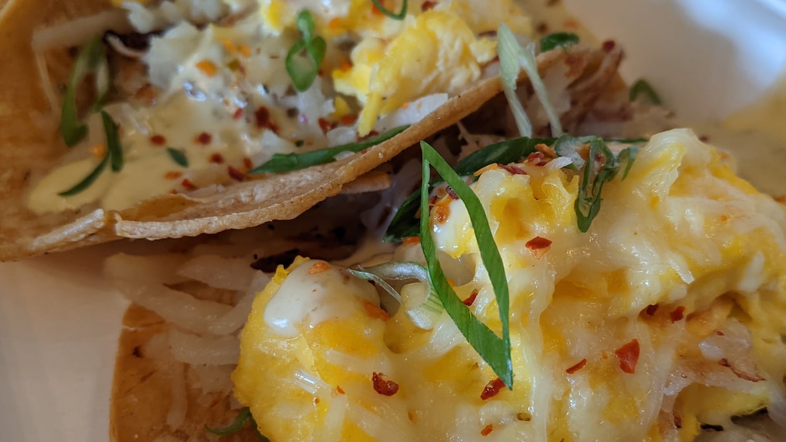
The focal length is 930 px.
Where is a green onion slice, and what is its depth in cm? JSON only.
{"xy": [489, 260], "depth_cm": 11.0}
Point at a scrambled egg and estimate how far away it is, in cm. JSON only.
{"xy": [574, 351], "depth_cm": 11.9}
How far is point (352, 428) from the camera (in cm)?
11.6
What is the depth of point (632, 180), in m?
0.127
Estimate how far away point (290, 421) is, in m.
0.122
